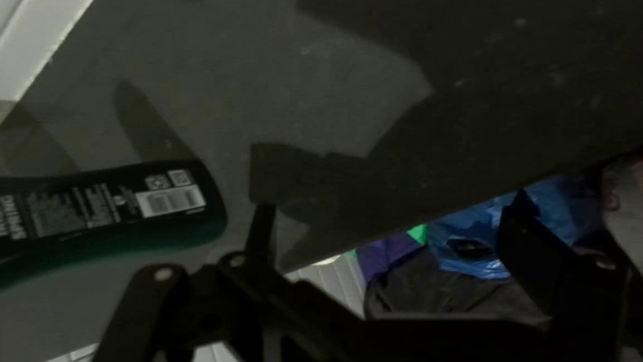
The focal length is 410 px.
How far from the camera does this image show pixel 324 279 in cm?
116.2

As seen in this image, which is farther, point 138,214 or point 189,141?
point 189,141

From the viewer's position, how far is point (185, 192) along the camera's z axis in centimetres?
19.7

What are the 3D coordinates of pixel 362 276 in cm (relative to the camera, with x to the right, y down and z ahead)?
(13.3, 31.1, 133.6)

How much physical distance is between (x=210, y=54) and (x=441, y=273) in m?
0.996

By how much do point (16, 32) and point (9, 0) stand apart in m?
0.033

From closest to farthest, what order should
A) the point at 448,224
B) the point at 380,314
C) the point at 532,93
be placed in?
1. the point at 532,93
2. the point at 448,224
3. the point at 380,314

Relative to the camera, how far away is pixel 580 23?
0.423ft

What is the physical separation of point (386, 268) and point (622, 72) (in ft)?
3.742

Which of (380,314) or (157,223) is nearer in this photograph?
(157,223)

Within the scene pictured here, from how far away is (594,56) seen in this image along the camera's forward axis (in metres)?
0.127

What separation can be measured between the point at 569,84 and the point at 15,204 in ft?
0.632

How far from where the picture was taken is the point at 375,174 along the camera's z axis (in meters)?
0.169

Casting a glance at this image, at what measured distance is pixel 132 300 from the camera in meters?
0.095

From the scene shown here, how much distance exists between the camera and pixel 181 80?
23.2 centimetres

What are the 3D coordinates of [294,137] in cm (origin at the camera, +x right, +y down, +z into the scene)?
(-1.3, -2.0, 19.1)

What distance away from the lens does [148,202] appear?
18.0cm

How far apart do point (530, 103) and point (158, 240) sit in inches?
6.18

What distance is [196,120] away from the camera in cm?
22.7

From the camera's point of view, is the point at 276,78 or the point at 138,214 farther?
the point at 276,78

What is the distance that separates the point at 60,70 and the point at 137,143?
11.8 cm

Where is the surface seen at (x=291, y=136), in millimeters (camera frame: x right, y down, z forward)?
(-14, -21, 192)

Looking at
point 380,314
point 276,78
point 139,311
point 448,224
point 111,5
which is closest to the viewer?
point 139,311
